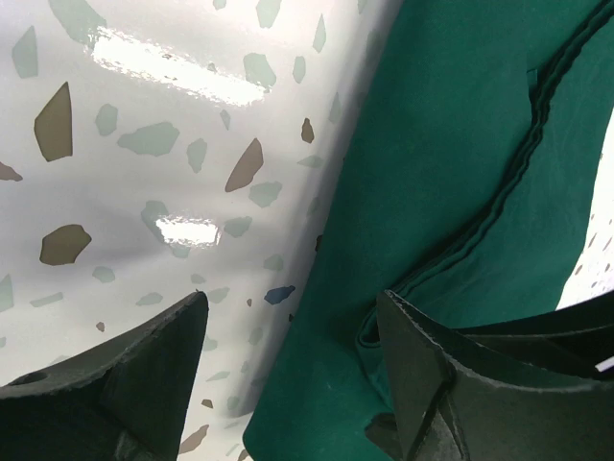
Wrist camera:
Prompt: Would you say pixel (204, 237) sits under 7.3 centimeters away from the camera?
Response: Nope.

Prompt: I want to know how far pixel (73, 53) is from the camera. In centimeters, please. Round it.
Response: 12

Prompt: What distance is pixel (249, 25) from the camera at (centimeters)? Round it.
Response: 15

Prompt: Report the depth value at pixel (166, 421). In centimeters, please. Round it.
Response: 10

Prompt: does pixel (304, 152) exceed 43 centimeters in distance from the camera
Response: Nope.

